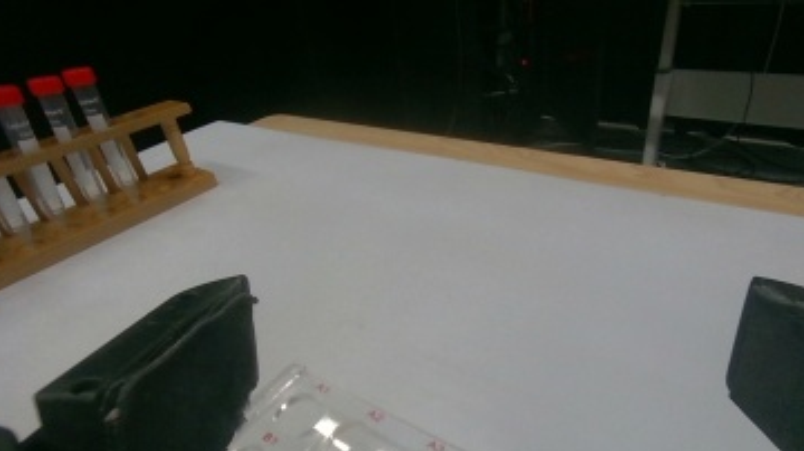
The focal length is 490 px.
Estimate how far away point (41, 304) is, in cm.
35.2
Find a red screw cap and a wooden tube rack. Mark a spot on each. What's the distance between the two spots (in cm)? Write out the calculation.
Red screw cap: at (43, 83), depth ≈ 37.4 cm
Wooden tube rack: at (65, 235), depth ≈ 40.6 cm
Gap across the image ≈ 11.6 cm
Depth gap = 40.6 − 37.4 = 3.2 cm
Distance = √(gap across the image² + depth gap²) = √(11.6² + 3.2²) = 12.0 cm
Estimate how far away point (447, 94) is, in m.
1.616
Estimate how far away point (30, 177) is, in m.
0.393
